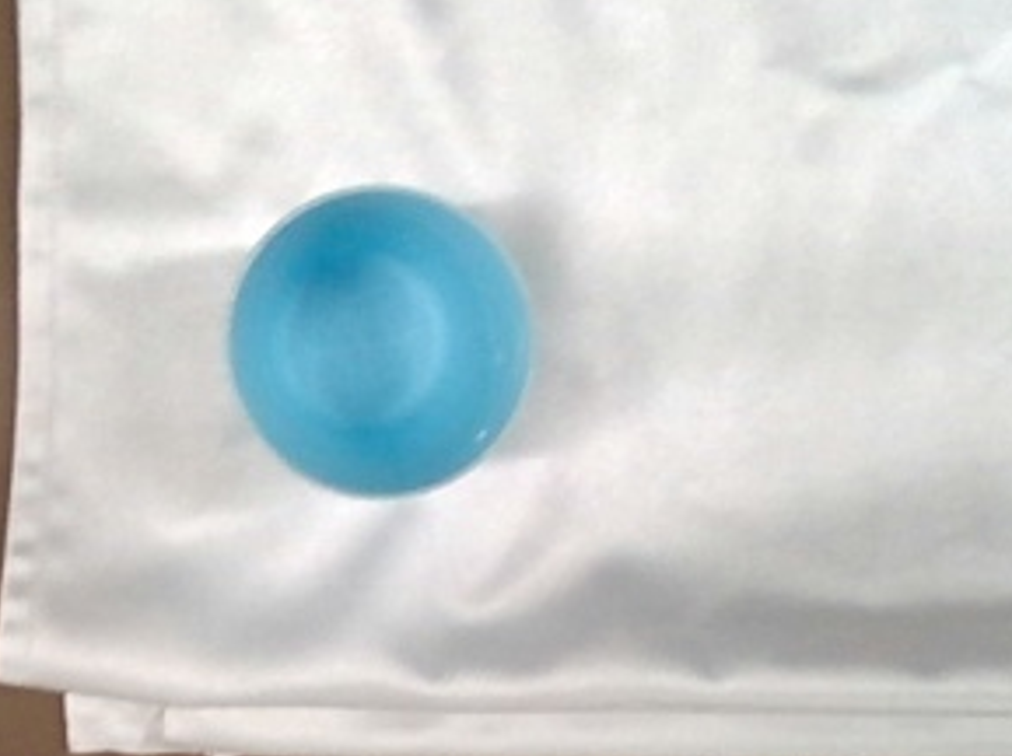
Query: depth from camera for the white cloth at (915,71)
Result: 40.5 centimetres
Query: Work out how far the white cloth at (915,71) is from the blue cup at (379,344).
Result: 20.2 centimetres
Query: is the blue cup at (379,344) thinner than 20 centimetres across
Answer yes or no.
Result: Yes
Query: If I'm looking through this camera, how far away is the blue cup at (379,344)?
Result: 33.3 centimetres
